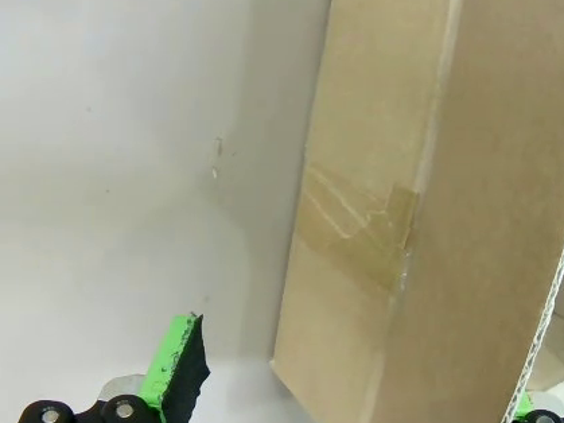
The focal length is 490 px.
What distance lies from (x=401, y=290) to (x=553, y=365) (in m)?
0.265

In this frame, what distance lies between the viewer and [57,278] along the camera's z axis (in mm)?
241

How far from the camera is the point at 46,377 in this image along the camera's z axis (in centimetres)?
25.2

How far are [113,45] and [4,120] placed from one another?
0.065 m

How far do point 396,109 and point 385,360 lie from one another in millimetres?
113

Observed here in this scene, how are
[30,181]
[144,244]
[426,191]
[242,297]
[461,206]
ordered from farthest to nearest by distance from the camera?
[242,297]
[144,244]
[30,181]
[426,191]
[461,206]

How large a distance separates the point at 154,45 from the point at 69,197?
0.088 meters

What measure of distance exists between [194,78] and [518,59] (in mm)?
168

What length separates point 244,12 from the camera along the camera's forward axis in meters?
0.246

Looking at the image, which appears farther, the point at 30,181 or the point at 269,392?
the point at 269,392

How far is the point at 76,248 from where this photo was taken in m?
0.242

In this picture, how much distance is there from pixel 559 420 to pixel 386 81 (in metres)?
0.168

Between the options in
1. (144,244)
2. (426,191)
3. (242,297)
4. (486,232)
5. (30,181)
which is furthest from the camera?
(242,297)

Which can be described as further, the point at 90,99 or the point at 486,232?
the point at 90,99

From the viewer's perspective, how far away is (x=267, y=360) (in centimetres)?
32.3

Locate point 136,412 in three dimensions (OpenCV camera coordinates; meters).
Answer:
(-0.030, 0.042, 0.092)

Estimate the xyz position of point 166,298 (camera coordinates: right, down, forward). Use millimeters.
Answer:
(-67, 50, 275)

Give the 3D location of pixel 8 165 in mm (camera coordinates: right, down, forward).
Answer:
(-134, -23, 214)

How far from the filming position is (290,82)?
0.271 meters

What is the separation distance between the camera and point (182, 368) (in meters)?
0.117

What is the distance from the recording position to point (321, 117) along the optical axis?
0.271 meters

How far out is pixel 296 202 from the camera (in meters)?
0.296

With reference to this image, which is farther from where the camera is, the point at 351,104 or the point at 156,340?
the point at 156,340
